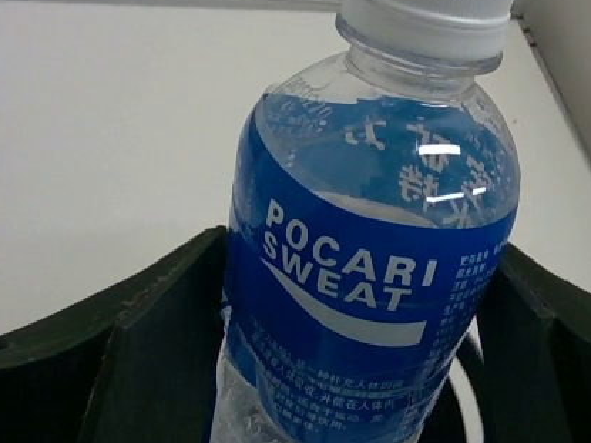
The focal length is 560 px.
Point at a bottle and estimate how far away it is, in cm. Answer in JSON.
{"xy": [375, 201], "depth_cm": 9.5}
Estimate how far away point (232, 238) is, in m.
0.121
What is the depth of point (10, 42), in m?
0.560
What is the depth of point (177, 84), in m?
0.614
